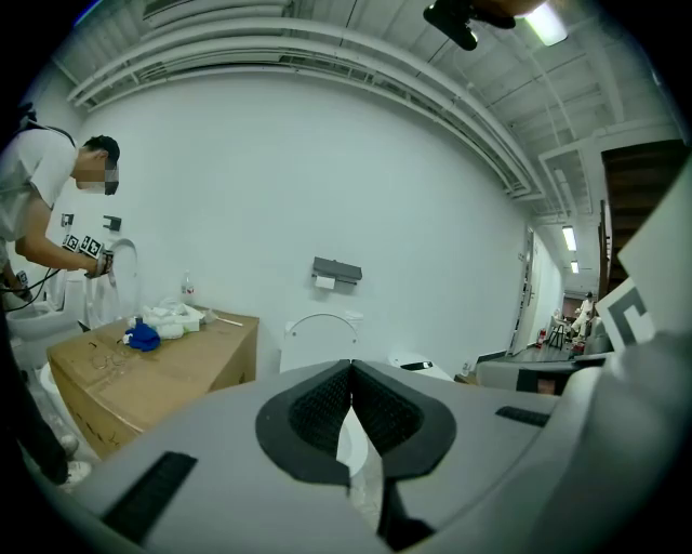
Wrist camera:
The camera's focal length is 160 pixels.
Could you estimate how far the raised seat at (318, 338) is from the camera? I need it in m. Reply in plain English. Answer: In this image, the depth of the raised seat at (318, 338) is roughly 0.705 metres.
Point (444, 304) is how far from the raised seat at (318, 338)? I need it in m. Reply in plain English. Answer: Between the raised seat at (318, 338) and point (444, 304), the distance is 1.108 metres.
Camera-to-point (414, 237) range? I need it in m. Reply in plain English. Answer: The distance from the camera to point (414, 237) is 1.130 metres.
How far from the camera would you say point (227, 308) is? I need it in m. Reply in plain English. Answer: Looking through the camera, point (227, 308) is about 0.845 metres away.
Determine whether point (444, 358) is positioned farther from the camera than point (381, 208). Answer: yes
